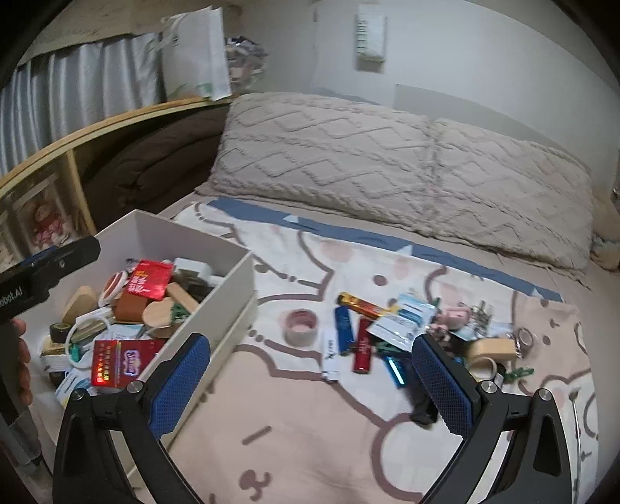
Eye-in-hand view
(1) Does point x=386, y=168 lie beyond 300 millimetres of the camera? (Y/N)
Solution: Y
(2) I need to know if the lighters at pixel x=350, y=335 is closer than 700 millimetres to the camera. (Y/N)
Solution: Y
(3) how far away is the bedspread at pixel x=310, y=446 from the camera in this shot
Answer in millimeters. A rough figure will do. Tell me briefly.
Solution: It's about 194 millimetres away.
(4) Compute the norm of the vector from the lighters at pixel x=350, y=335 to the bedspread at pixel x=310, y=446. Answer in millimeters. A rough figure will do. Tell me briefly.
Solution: Roughly 151 millimetres in a straight line.
